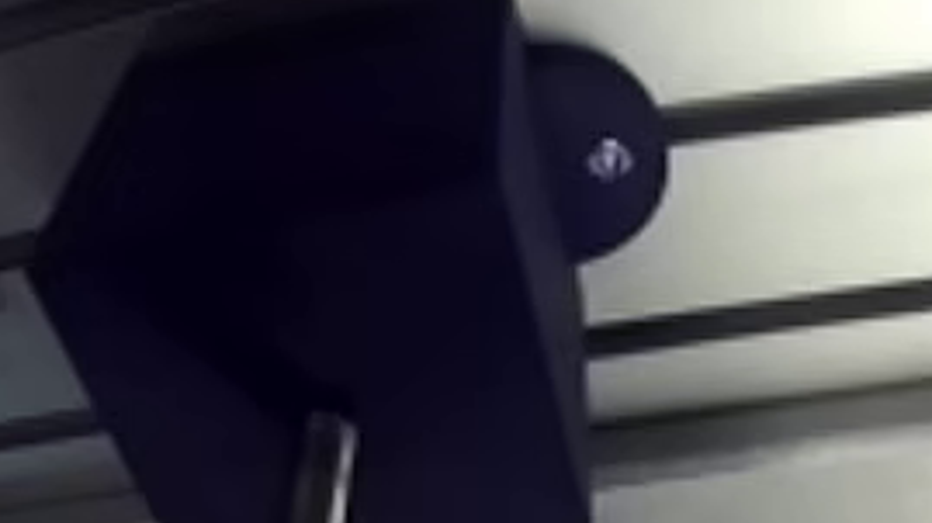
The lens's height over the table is 23.0 cm.
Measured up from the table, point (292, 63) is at 1.9 cm.
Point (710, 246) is 0.0 cm above the table.
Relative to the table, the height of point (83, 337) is 6.9 cm.
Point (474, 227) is 6.8 cm above the table.
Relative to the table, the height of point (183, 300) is 6.7 cm.
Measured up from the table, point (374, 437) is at 6.7 cm.
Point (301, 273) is 6.7 cm above the table.
